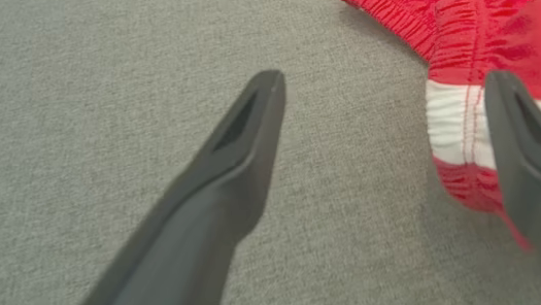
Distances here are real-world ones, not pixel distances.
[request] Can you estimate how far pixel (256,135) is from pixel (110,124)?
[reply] 0.176 m.
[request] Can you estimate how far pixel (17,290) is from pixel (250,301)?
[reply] 0.088 m.
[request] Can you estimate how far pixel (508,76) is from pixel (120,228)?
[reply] 0.166 m.
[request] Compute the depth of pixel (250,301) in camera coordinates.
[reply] 0.189 m.
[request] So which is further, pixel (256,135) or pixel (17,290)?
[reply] Pixel (17,290).
